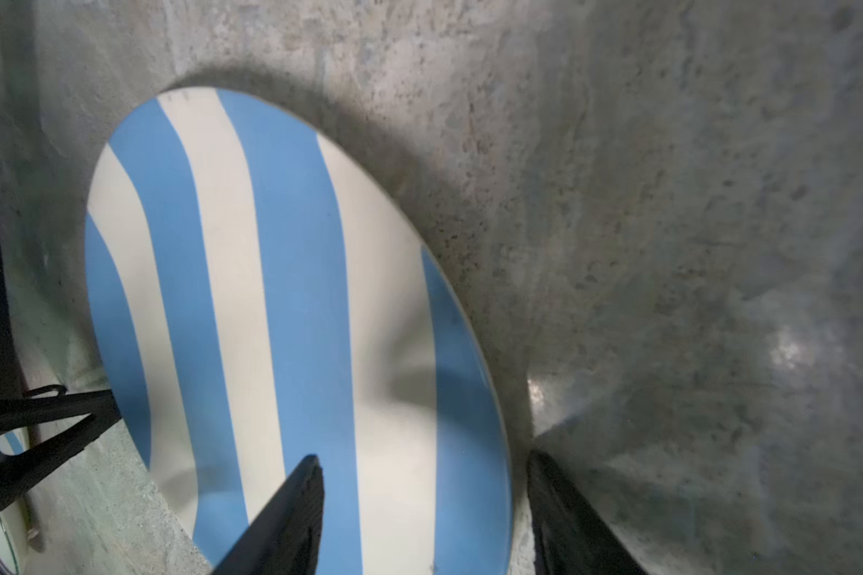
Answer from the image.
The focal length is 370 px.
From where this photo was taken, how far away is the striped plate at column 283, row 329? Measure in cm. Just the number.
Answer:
12.1
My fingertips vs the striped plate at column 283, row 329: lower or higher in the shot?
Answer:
lower
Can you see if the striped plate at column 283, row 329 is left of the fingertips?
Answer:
yes
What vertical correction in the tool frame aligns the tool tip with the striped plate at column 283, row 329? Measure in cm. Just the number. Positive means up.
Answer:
+1.5
